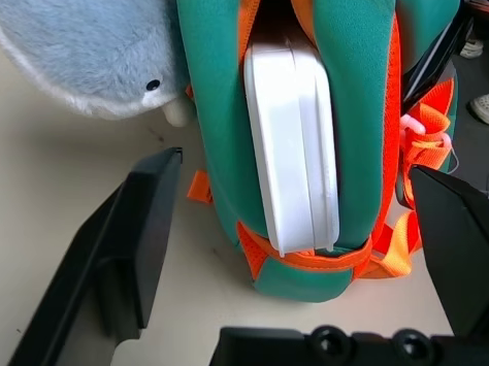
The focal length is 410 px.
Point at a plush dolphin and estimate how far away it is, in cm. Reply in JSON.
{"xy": [71, 38], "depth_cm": 14.0}
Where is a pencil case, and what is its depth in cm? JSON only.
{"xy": [290, 144], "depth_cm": 14.7}
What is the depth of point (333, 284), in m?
0.22
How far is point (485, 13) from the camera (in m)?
0.23
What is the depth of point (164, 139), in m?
0.32
